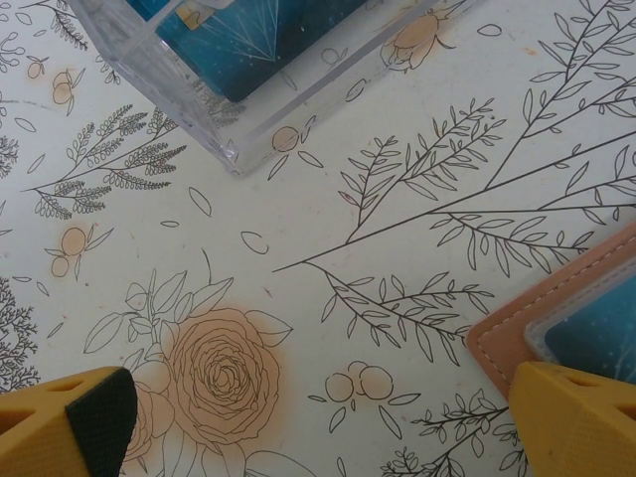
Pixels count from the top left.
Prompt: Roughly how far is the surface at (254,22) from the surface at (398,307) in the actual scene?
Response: 3.4 inches

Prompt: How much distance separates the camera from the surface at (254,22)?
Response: 4.1 inches

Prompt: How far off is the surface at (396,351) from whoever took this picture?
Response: 4.2 inches

